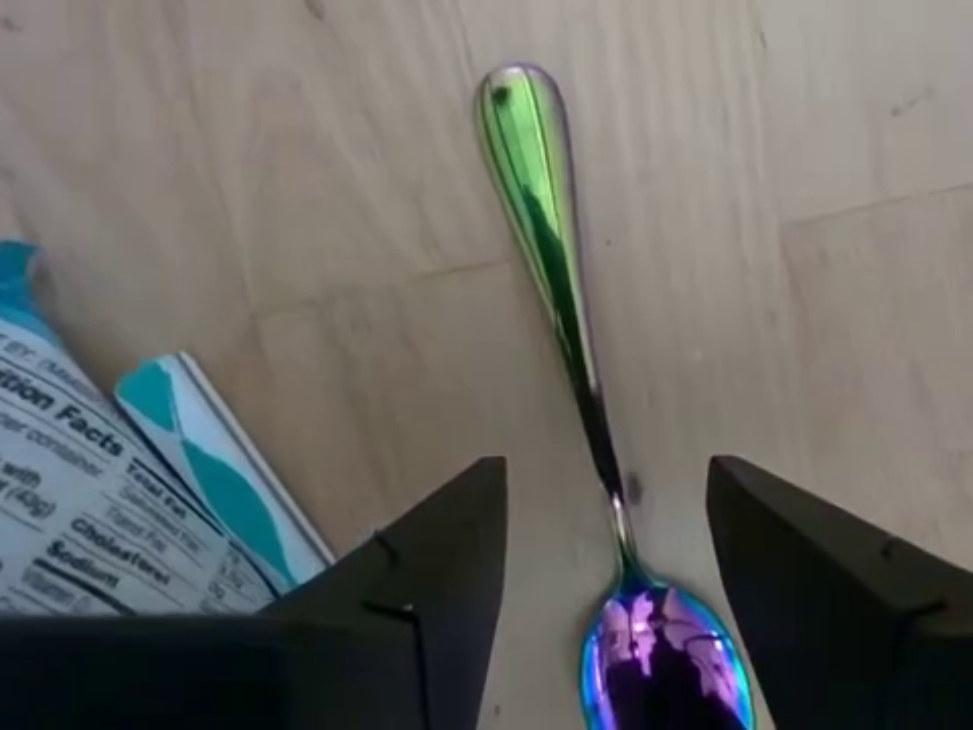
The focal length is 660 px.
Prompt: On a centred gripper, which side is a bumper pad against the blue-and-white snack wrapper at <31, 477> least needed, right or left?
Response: Right.

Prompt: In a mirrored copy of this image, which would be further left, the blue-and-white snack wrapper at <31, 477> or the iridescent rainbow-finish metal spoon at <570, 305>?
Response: The iridescent rainbow-finish metal spoon.

